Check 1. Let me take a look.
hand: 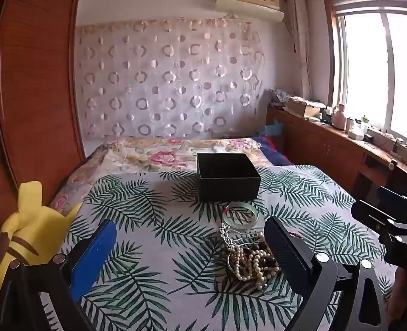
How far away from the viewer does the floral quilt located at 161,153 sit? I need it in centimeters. 133.2cm
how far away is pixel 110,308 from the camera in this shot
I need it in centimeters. 15.7cm
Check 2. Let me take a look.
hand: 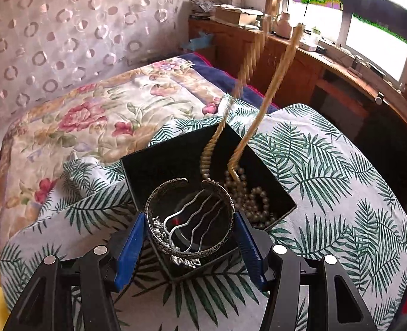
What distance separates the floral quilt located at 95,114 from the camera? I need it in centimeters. 75.7cm
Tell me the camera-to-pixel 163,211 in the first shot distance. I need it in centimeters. 34.8cm
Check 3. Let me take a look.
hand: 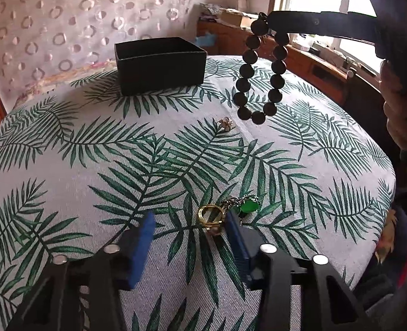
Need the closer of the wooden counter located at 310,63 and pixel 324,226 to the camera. Pixel 324,226
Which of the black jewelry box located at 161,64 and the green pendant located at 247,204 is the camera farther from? The black jewelry box
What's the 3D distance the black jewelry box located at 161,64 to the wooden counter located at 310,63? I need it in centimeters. 129.5cm
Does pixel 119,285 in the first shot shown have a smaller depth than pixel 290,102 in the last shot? Yep
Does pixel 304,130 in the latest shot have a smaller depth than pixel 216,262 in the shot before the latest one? Nope
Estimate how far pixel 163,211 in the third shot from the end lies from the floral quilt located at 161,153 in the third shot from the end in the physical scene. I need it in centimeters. 102.9cm
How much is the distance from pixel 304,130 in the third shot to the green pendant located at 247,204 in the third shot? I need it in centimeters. 16.4cm
